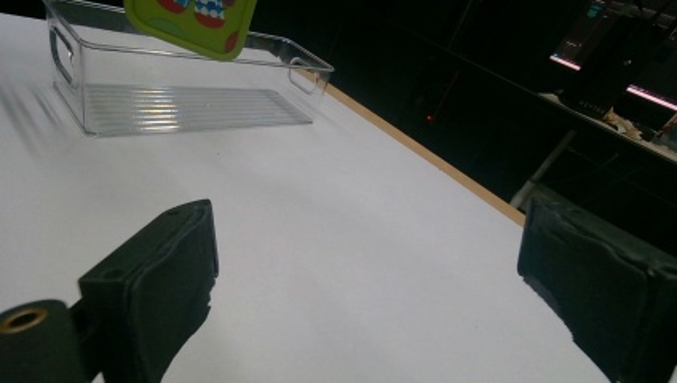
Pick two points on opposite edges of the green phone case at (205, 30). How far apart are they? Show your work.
Physical span ≈ 7.1 cm
Edge pixels: (139, 30), (248, 30)
Span in pixels = 248 − 139 = 109 px
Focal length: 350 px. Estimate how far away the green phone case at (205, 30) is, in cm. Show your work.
Depth = focal length × physical span / span in pixels = 350 × 7.1 / 109 = 22.8 cm
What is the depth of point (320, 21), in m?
1.56
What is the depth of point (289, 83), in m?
0.40
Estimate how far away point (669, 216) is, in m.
1.36
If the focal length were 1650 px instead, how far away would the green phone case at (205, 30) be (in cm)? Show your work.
Depth = focal length × physical span / span in pixels = 1650 × 7.1 / 109 = 107.5 cm
